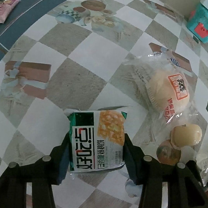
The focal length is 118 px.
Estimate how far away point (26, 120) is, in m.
0.136
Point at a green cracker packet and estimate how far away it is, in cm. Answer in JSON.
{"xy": [97, 139], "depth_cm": 9.9}
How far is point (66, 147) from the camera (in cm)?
9.0
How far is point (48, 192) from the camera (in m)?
0.046
